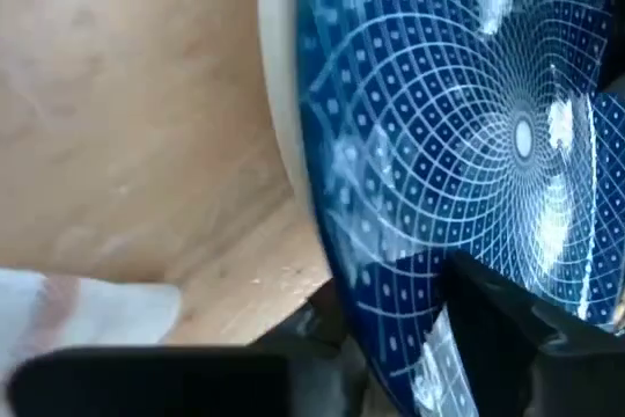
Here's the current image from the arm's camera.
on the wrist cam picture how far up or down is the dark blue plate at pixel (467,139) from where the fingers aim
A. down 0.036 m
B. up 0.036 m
B. up 0.036 m

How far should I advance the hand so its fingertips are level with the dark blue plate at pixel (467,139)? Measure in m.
0.016 m

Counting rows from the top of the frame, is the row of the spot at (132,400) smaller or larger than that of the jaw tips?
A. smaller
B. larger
B. larger

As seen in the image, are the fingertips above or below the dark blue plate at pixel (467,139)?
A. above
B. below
B. below

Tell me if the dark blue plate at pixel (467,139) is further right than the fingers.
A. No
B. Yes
B. Yes

